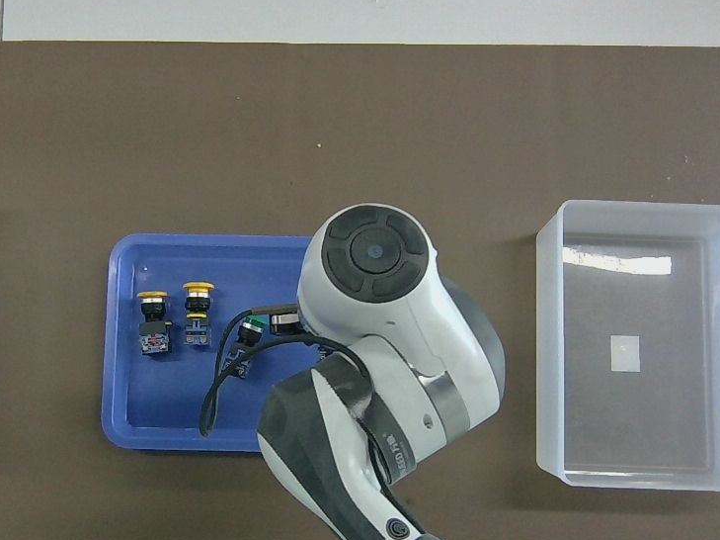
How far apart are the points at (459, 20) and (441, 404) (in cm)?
66.6
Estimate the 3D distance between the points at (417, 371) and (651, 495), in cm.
56.7
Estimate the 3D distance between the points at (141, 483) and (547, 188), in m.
0.64
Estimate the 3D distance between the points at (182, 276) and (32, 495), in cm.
33.0
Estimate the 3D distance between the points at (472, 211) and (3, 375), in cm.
63.2
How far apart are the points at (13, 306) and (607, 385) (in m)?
0.75
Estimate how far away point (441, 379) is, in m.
0.45
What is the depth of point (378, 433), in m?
0.44
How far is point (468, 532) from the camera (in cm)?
83.6
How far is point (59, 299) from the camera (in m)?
0.86
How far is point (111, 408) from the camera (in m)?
0.82
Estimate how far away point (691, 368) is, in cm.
84.5
